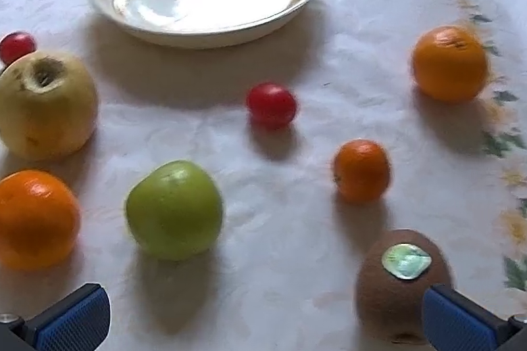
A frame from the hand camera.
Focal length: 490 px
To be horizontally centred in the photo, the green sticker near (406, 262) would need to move left.
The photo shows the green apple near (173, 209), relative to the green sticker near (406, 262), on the left.
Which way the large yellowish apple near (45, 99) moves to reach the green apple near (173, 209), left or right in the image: right.
